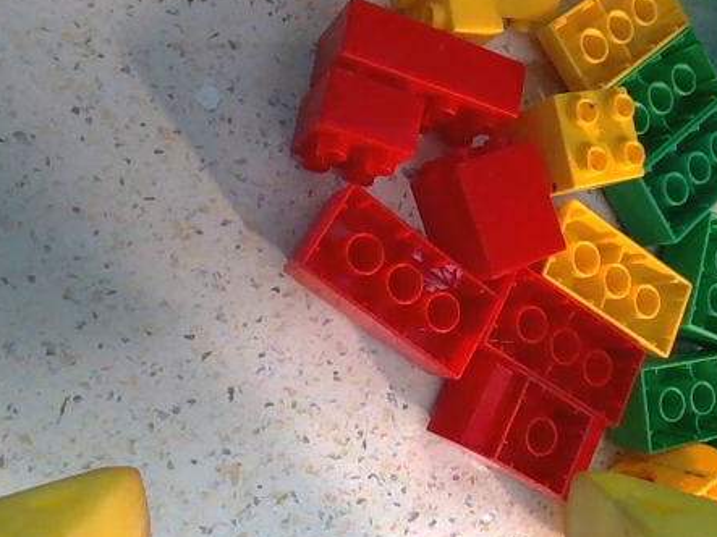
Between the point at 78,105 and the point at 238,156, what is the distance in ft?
0.163

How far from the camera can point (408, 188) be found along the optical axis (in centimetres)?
22.5

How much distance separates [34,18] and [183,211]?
2.78 inches

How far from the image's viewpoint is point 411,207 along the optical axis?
22.5cm

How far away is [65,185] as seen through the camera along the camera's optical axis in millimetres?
183

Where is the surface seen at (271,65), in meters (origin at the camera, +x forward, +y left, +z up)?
(0.210, 0.029, 0.068)

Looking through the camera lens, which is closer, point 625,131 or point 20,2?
point 20,2

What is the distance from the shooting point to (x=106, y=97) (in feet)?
0.620

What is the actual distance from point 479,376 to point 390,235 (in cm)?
5.6

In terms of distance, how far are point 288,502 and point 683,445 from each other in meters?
0.148

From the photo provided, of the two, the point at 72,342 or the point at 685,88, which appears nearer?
the point at 72,342

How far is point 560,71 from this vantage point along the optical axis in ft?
0.777

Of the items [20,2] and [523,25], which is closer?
[20,2]

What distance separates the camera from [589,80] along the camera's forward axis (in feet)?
0.768

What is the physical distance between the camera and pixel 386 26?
192mm

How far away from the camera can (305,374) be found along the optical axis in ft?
0.676

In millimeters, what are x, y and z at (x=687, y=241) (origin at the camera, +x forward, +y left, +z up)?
(252, -131, 11)

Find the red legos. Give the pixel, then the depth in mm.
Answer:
(387,275), 195 mm
